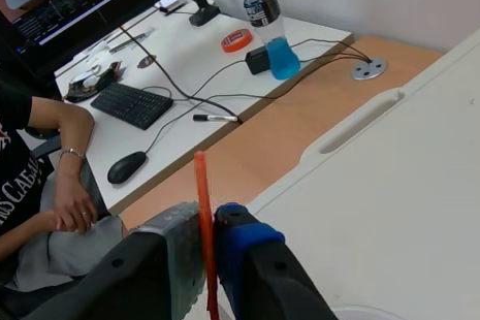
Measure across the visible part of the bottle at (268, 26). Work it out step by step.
Actual size ≈ 5.6 cm
Opposite edges: (256, 31), (281, 22)
Apparent size = sqrt((281 - 256)^2 + (31 - 22)^2) = 27 px
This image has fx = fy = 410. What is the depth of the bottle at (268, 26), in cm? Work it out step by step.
Distance from the camera = focal length * actual size / apparent size = 410 * 5.6 / 27 = 85.0 cm
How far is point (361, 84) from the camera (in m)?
0.80
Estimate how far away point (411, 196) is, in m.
0.32
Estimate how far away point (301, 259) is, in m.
0.32
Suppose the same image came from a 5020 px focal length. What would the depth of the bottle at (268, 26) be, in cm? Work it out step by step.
Distance from the camera = focal length * actual size / apparent size = 5020 * 5.6 / 27 = 1041.2 cm
